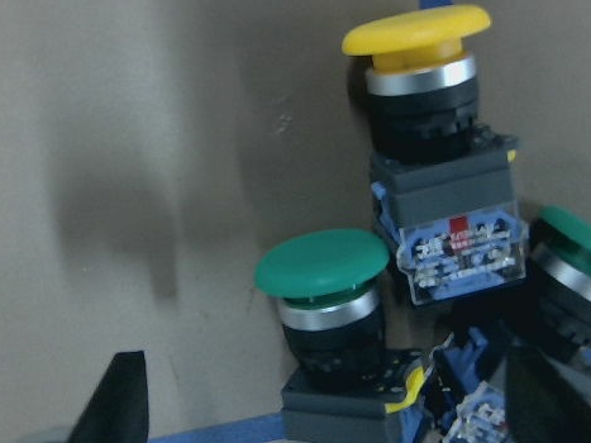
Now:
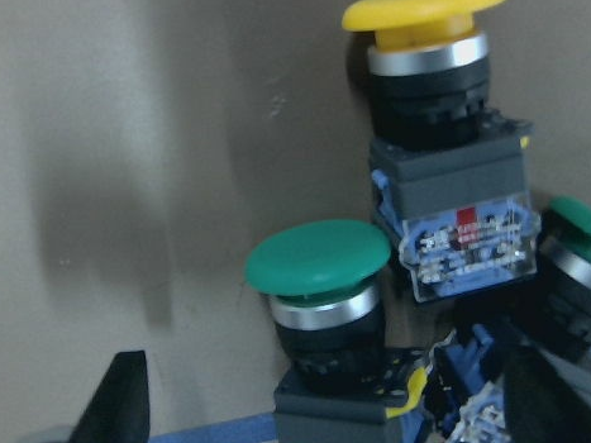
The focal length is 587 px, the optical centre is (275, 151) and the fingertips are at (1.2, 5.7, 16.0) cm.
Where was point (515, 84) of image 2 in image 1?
[504, 100]
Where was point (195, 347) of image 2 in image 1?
[208, 349]
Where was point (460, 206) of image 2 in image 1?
[452, 216]
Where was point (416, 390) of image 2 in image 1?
[414, 387]
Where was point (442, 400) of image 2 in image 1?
[441, 400]
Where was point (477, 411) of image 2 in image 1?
[473, 409]
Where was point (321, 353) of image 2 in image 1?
[324, 353]
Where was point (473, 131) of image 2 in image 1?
[464, 145]
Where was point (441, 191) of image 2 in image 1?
[434, 201]
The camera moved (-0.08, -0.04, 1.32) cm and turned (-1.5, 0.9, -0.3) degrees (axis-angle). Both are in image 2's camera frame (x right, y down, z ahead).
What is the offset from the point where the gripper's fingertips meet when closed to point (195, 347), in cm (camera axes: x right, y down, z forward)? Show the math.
In image 1: (208, 349)
Lens distortion: small
With the camera's turn undone = (208, 349) rotated by (1.5, -0.9, 0.3) degrees = (198, 332)
Parallax in y = 332 - 347 = -15 px
Pixels from centre = 332 - 151 = 181 px
Depth = (focal length × move down - pixels from centre × move ahead) / parallax = (587 × (-0.04) - 181 × 1.32) / (-15) = (-23.48 - 238.92) / (-15) = -262.4 / (-15) = 17.5 cm
Right of the camera = (x - centre x) × depth / focal length = (195 - 275) × 17.5 / 587 = -2.4 cm
Down from the camera = (y - centre y) × depth / focal length = (347 - 151) × 17.5 / 587 = 5.8 cm
From the fingertips = (right, down, depth) - fingertips = (-2.4, 5.8, 17.5) - (1.2, 5.7, 16.0) = (-3.6, 0.1, 1.5) cm
Between the fingers? maybe
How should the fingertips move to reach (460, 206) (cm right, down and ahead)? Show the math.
In image 1: (452, 216)
Lens distortion: small
With the camera's turn undone = (452, 216) rotated by (1.5, -0.9, 0.3) degrees = (441, 201)
Parallax in x = 441 - 460 = -19 px
Pixels from centre = 441 - 275 = 166 px
Depth = (focal length × move right - pixels from centre × move ahead) / parallax = (587 × (-0.08) - 166 × 1.32) / (-19) = (-46.96 - 219.12) / (-19) = -266.08 / (-19) = 14.0 cm
Right of the camera = (x - centre x) × depth / focal length = (460 - 275) × 14.0 / 587 = 4.4 cm
Down from the camera = (y - centre y) × depth / focal length = (206 - 151) × 14.0 / 587 = 1.3 cm
From the fingertips = (right, down, depth) - fingertips = (4.4, 1.3, 14.0) - (1.2, 5.7, 16.0) = (3.2, -4.4, -2.0) cm
Between the fingers? no
